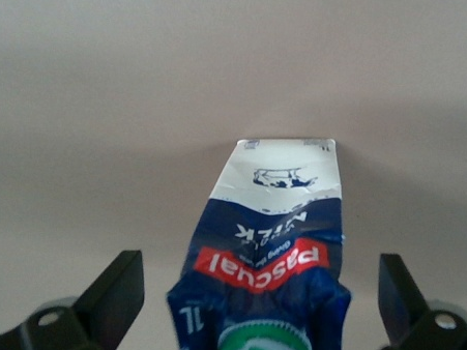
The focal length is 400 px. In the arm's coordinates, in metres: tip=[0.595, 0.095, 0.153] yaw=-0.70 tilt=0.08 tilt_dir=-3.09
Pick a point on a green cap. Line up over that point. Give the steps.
Green cap: at (258, 341)
Spot straight below the gripper: (265, 263)
Error right in the picture: about 0.004 m
Error up in the picture: about 0.002 m
Picture right, in the arm's axes = (cos(yaw), sin(yaw)) = (cos(-0.70), sin(-0.70)) = (0.765, -0.644)
Picture up, in the arm's axes = (-sin(yaw), cos(yaw)) = (0.644, 0.765)
Move = error right * picture right + error up * picture up = 0.004 * (0.765, -0.644) + 0.002 * (0.644, 0.765) = (0.004, -0.001) m
New position = tip + move = (0.595, 0.095) + (0.004, -0.001) = (0.599, 0.094) m
Distance to move = sqrt(0.004^2 + (-0.001)^2) = 0.004 m
Already lined up (within 0.02 m)? 0.004 < 0.02, so yes
